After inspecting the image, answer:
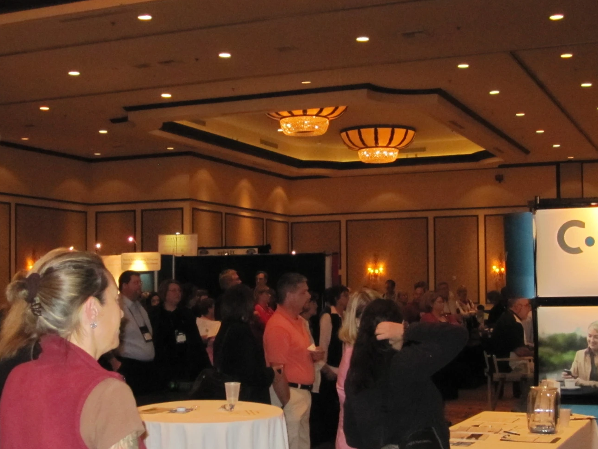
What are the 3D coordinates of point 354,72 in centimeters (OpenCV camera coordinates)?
(65, -177, 1052)

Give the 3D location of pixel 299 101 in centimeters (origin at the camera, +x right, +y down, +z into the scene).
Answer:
(1, -160, 1169)

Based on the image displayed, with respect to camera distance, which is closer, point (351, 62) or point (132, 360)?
point (132, 360)

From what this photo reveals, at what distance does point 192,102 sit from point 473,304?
6770 mm

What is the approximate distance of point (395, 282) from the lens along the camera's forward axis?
18599mm

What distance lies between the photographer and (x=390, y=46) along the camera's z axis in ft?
30.4

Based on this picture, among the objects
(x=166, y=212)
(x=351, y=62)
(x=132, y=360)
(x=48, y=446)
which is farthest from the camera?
(x=166, y=212)

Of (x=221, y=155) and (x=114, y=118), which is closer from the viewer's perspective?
(x=114, y=118)

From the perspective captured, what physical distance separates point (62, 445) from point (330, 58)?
27.7 ft

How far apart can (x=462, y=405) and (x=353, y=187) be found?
821 cm

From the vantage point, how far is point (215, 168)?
16619 mm

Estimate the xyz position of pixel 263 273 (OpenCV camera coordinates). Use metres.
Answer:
(-0.45, 0.62, 11.29)

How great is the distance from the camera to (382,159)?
15.9 m

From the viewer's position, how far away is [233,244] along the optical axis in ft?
56.2

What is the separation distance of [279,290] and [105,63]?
4.97m

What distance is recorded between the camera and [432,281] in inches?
729

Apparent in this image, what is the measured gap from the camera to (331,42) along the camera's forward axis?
9103 millimetres

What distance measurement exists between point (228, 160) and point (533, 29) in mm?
8873

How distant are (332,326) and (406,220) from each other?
33.2ft

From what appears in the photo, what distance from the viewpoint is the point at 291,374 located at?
579 centimetres

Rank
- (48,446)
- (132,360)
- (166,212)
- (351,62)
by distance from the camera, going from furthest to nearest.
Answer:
(166,212)
(351,62)
(132,360)
(48,446)

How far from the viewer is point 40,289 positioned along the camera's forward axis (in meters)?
1.87

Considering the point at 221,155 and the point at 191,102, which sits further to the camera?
the point at 221,155
